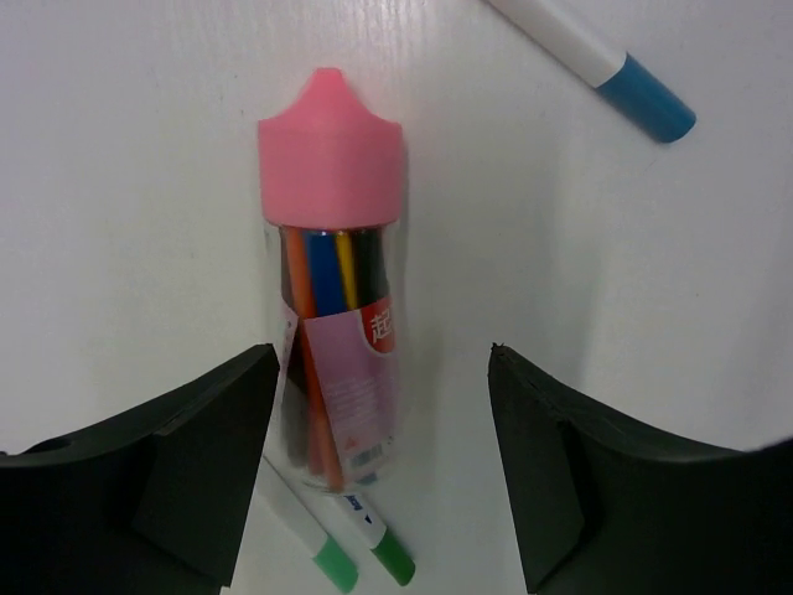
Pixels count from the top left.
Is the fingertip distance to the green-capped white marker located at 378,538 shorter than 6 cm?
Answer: no
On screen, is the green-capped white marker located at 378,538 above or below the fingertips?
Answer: below
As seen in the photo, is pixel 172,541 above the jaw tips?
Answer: no
